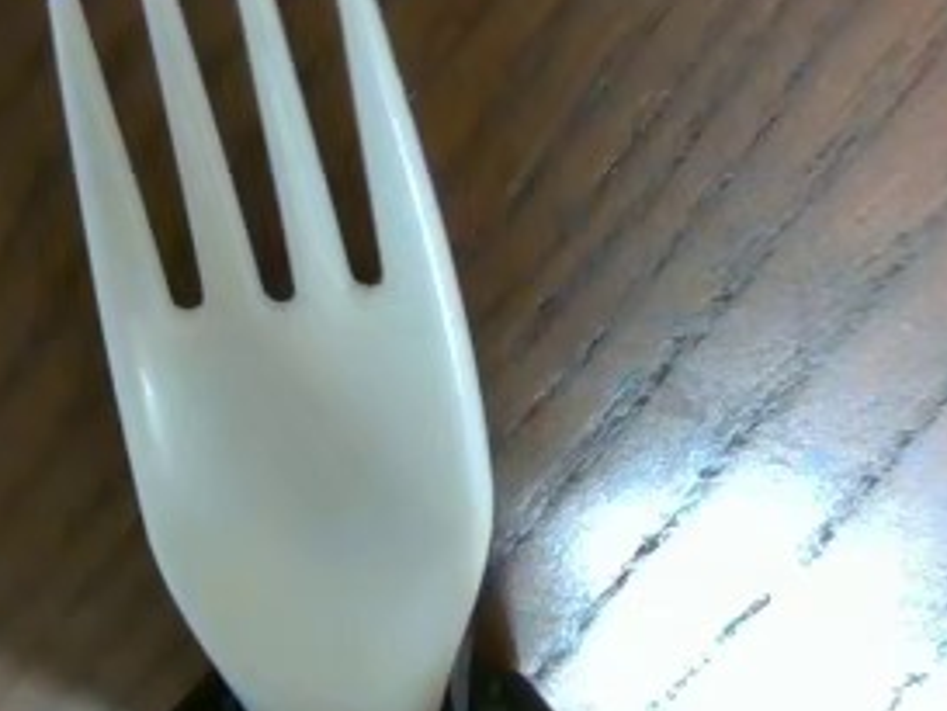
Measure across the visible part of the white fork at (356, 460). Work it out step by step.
Actual span: about 2.6 cm
Endpoints: (141, 503), (484, 435)
Span in pixels = sqrt((484 - 141)^2 + (503 - 435)^2) = 350 px
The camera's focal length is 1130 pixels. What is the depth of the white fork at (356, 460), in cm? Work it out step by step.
Depth = focal length * actual span / span in pixels = 1130 * 2.6 / 350 = 8.4 cm
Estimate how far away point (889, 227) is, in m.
0.079
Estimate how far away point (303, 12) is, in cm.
7.5
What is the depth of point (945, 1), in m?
0.073
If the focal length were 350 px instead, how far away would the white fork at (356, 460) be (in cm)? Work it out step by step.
Depth = focal length * actual span / span in pixels = 350 * 2.6 / 350 = 2.6 cm
